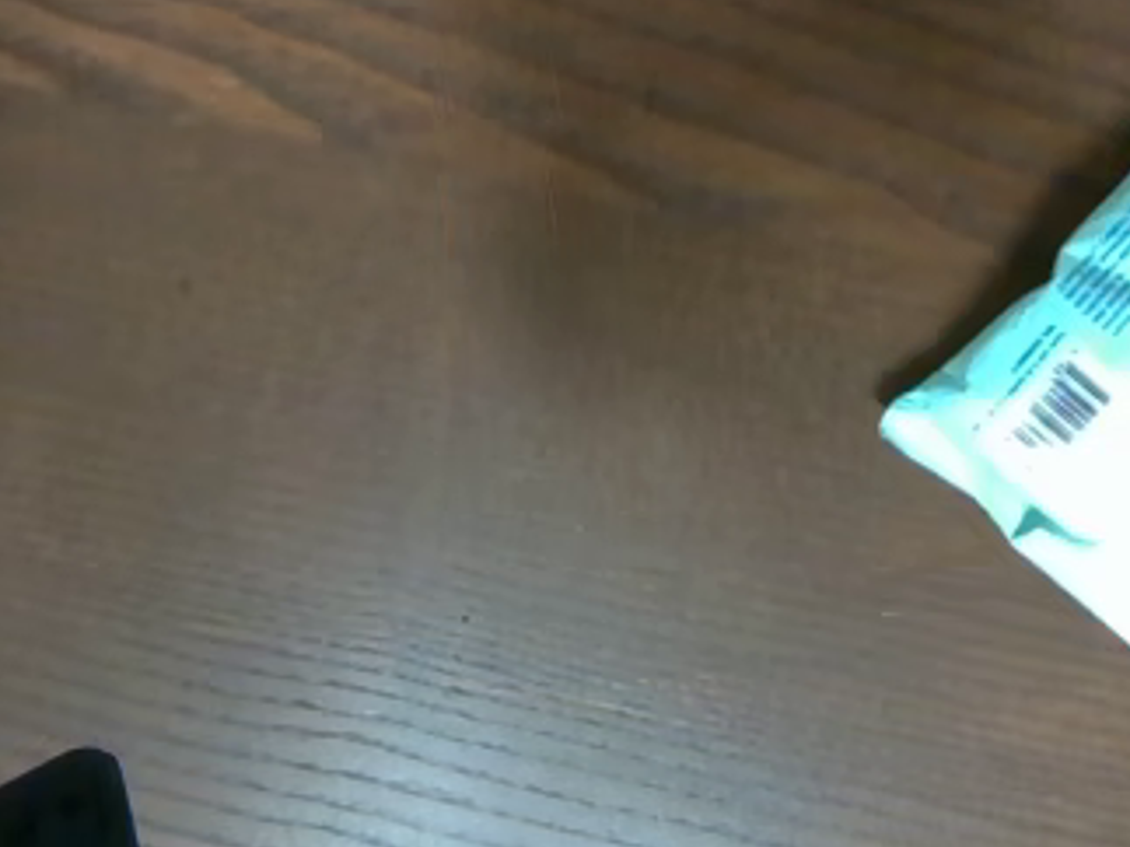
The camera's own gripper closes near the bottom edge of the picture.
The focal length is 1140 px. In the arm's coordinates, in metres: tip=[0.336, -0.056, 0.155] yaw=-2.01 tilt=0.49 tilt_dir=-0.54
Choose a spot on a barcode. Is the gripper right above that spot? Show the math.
Barcode: pixel (1072, 400)
Spot straight below the gripper: (619, 584)
Error right in the image ≈ 0.094 m
Error up in the image ≈ 0.043 m
Image right, in the arm's axes = (cos(yaw), sin(yaw)) = (cos(-2.01), sin(-2.01)) = (-0.425, -0.905)
Image up, in the arm's axes = (-sin(yaw), cos(yaw)) = (0.905, -0.425)
Move = error right × image right + error up × image up = 0.094 × (-0.425, -0.905) + 0.043 × (0.905, -0.425) = (-0.001, -0.103) m
Goal = tip + move = (0.336, -0.056) + (-0.001, -0.103) = (0.335, -0.159) m
Length of the move = √((-0.001)² + (-0.103)²) = 0.103 m
Lined up (within 0.02 m)? 0.103 ≥ 0.02, so no
